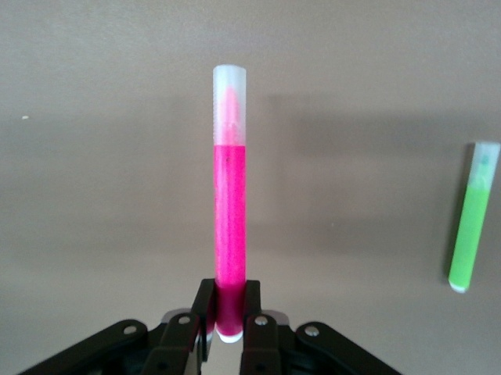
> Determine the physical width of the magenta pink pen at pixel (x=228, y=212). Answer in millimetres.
15 millimetres.
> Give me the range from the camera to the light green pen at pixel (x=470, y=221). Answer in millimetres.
246 millimetres.
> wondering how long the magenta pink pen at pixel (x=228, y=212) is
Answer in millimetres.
130 millimetres.
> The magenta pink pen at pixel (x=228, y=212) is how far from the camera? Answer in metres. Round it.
0.14 metres.
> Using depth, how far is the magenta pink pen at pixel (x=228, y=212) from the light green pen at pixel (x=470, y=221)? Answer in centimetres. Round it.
22 centimetres.
